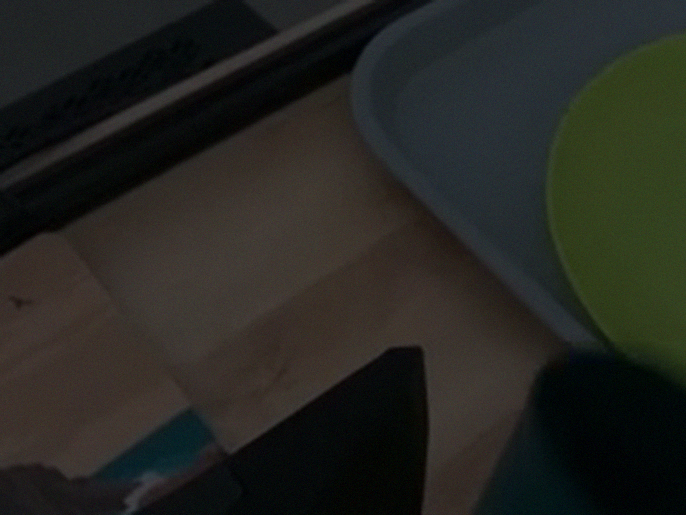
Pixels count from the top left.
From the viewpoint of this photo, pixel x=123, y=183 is 47.3 cm away.
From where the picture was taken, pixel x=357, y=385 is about 9.6 cm away.
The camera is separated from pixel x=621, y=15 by 52.5 cm.
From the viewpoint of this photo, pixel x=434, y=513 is 37.6 cm away.
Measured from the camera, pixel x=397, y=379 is 9.6 cm away.
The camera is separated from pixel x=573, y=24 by 52.2 cm.
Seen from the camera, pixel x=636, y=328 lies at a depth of 40.7 cm.
